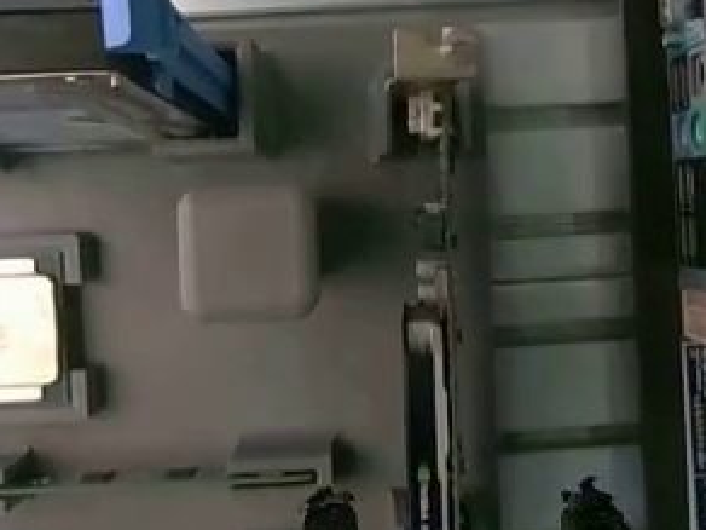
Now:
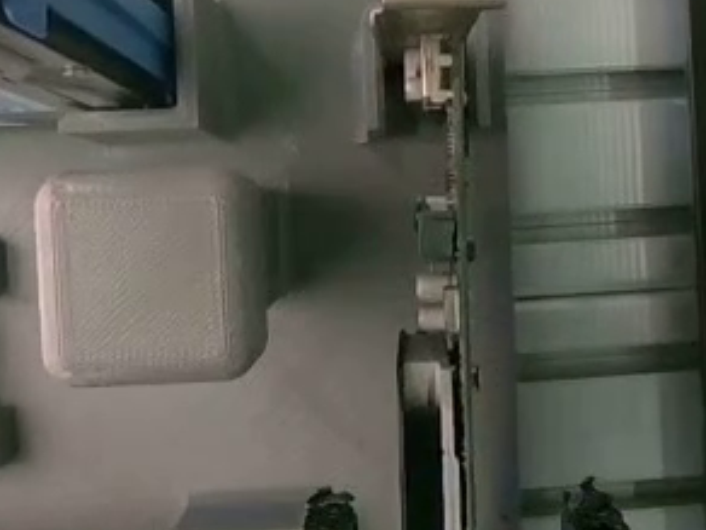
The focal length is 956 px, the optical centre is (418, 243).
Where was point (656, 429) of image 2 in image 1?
[604, 384]
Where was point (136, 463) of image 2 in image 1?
[199, 409]
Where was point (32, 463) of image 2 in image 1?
[119, 409]
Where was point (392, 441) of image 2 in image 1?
[398, 393]
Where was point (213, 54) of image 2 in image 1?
[263, 95]
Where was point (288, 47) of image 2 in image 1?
[318, 87]
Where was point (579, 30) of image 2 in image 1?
[543, 73]
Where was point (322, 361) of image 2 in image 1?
[343, 331]
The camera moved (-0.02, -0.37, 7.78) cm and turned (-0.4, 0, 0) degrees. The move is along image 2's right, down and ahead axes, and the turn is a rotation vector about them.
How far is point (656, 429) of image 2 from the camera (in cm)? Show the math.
Match in image 1: (604, 384)
Lens distortion: small
Corrected for the turn = (604, 384) rotated by (0.4, 0, 0) degrees = (604, 377)
Parallax in x = 604 - 656 = -52 px
Pixels from centre = 604 - 418 = 186 px
Depth = (focal length · move right - pixels from centre · move ahead) / parallax = (956 · (-0.02) - 186 · 7.78) / (-52) = (-19.12 - 1447.08) / (-52) = -1466.2 / (-52) = 28.2 cm
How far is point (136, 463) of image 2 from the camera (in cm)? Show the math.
Match in image 1: (199, 409)
Lens distortion: small
Corrected for the turn = (199, 409) rotated by (0.4, 0, 0) degrees = (199, 402)
Parallax in x = 199 - 136 = 63 px
Pixels from centre = 199 - 418 = -219 px
Depth = (focal length · move right - pixels from centre · move ahead) / parallax = (956 · (-0.02) - (-219) · 7.78) / 63 = (-19.12 - (-1703.82)) / 63 = 1684.7 / 63 = 26.7 cm
